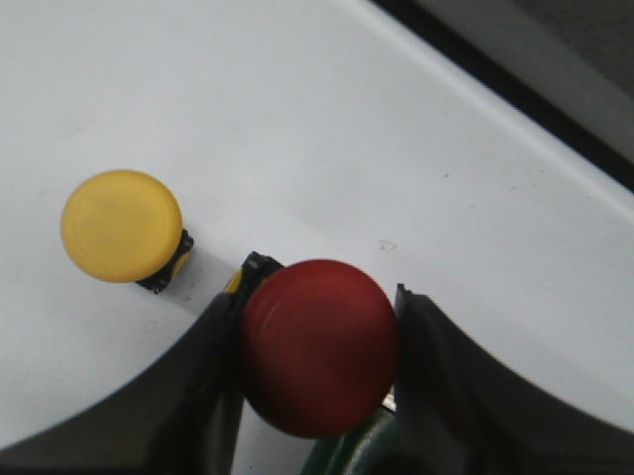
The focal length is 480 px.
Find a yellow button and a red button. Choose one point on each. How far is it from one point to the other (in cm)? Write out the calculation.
Yellow button: at (122, 220), depth ≈ 16.6 cm
Red button: at (320, 335), depth ≈ 10.8 cm
Offset in the image plane ≈ 7.2 cm
Depth offset = 16.6 − 10.8 = 5.8 cm
Total distance = √(offset in the image plane² + depth offset²) = √(7.2² + 5.8²) = 9.2 cm
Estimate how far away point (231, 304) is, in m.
0.11
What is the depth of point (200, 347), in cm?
9.1
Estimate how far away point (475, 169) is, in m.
0.29
